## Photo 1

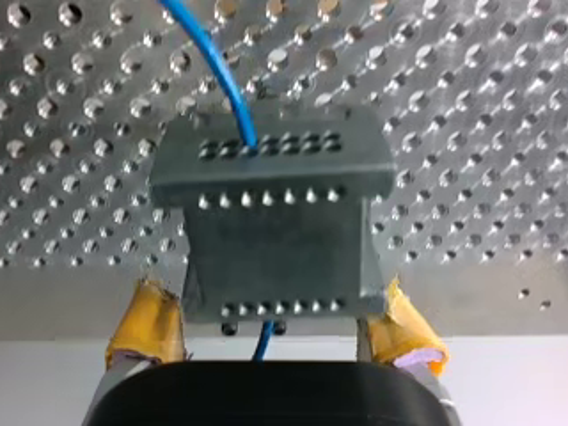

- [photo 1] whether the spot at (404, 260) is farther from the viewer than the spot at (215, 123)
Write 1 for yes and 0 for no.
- 1
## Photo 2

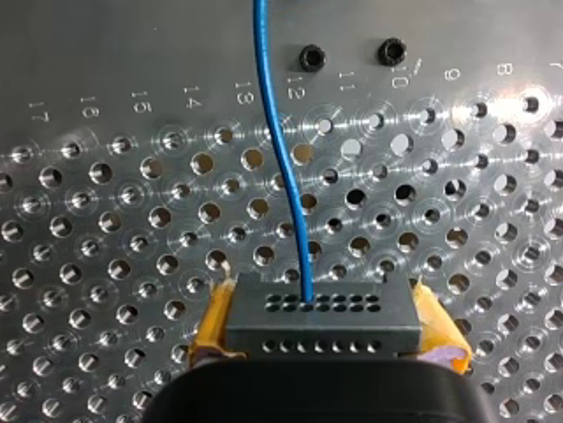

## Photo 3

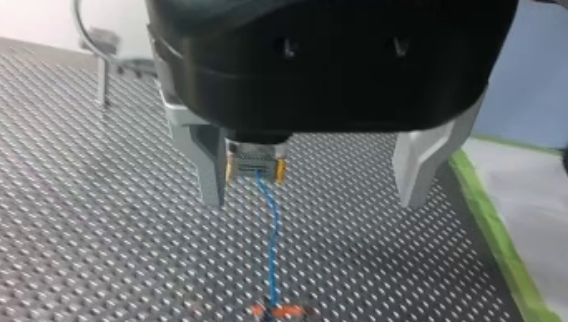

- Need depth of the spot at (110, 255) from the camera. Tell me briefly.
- Depth: 508 mm.
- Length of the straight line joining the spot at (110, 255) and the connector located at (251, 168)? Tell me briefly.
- I get 169 mm.
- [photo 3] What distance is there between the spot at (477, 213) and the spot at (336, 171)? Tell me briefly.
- Close to 213 mm.
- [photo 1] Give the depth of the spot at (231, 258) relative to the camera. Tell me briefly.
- Maybe 115 mm.
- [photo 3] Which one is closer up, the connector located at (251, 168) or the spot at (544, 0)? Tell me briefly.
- The connector located at (251, 168), by the look of it.
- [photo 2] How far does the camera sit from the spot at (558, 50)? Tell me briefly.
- 197 mm from the camera.
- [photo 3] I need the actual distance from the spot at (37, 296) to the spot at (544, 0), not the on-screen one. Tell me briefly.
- Around 1417 mm.
